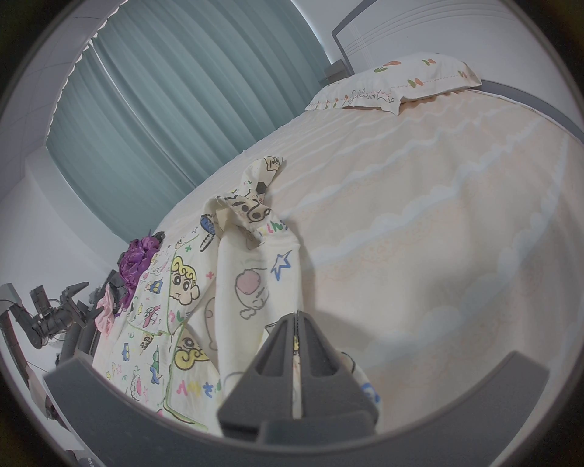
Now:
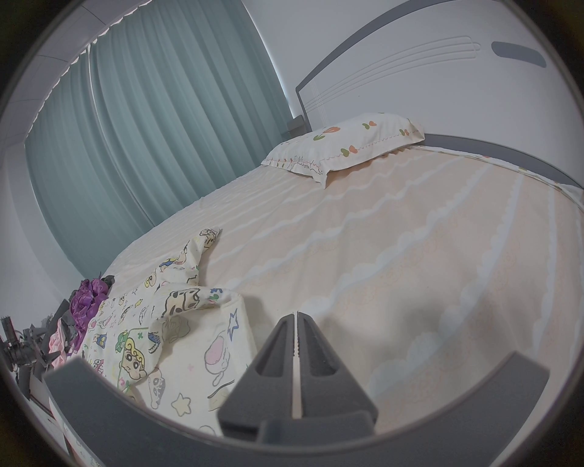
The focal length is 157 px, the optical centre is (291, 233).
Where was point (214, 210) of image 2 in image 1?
[268, 152]
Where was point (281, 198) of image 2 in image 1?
[350, 127]
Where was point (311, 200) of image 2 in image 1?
[389, 123]
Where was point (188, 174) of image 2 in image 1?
[226, 132]
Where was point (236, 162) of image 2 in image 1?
[274, 114]
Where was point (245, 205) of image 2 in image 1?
[306, 139]
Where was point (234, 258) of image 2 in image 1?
[320, 173]
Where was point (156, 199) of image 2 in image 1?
[196, 161]
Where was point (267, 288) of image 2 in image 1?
[379, 185]
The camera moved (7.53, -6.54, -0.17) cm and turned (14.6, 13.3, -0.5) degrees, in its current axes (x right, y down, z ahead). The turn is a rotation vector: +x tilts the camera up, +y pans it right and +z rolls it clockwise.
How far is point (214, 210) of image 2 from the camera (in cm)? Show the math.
Same point in image 1: (268, 152)
Lens distortion: too large to triangulate
Depth by eye ≈ 52.5 cm
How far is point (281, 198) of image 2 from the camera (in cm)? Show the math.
Same point in image 1: (350, 127)
Lens distortion: too large to triangulate
Depth by eye ≈ 35.4 cm
